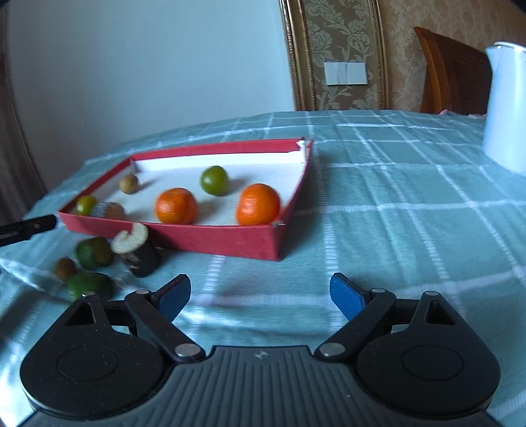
Operator: Determine whether the green tomato @ (214, 178) is wider than 5.9 cm. Reply YES or NO.
Robot: NO
